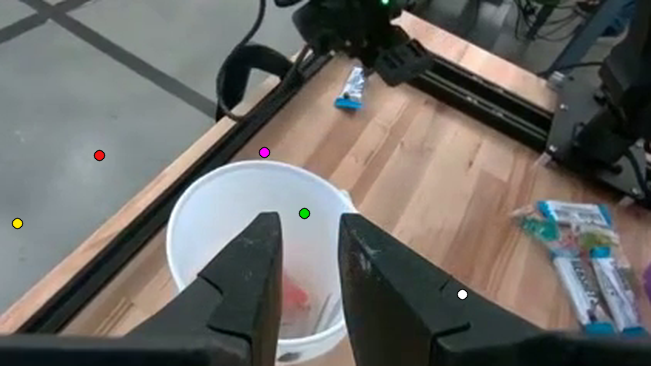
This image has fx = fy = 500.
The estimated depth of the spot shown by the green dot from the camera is 41.3 cm.
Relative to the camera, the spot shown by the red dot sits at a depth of 154.8 cm.
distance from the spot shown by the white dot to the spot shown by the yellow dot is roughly 153.5 cm
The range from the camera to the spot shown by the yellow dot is 132.3 cm.
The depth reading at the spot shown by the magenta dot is 55.7 cm.
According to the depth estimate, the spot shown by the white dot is 7.4 cm from the camera.
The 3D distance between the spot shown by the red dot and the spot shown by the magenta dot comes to 119.4 cm.
